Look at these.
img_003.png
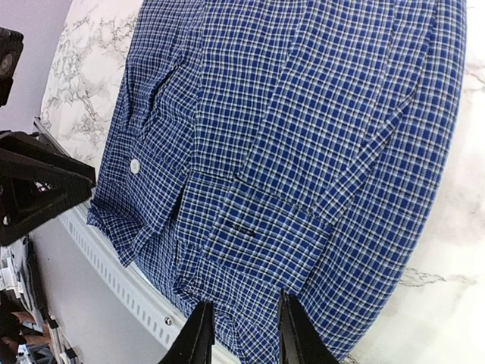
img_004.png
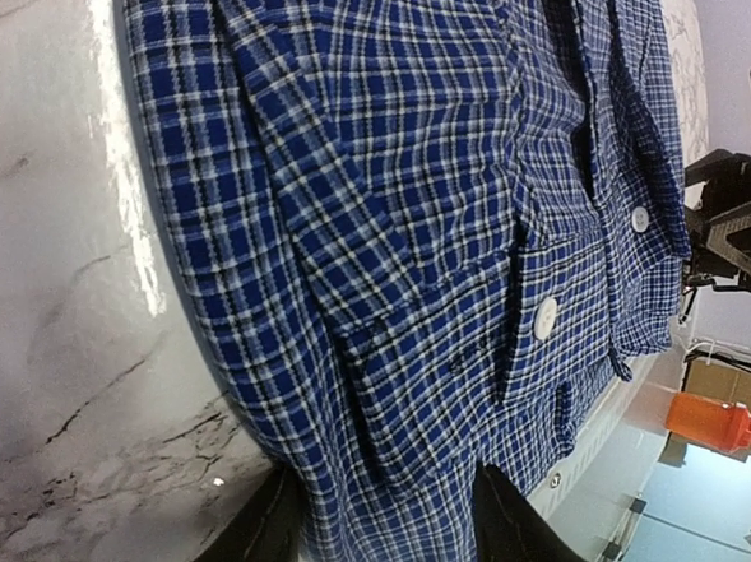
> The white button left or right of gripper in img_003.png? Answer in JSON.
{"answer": "left"}
